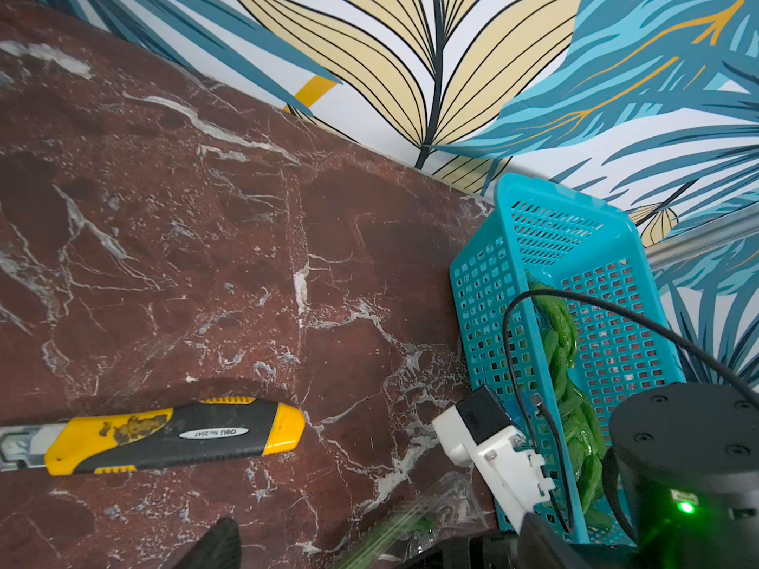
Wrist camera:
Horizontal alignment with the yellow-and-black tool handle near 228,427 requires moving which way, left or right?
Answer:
left
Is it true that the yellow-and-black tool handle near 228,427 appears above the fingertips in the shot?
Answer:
yes
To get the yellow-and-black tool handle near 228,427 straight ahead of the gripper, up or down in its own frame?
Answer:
down
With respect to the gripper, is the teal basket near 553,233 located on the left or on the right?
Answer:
right
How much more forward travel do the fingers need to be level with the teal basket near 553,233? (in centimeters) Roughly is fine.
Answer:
35 cm
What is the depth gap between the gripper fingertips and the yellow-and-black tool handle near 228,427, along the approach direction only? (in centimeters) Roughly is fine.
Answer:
11 cm
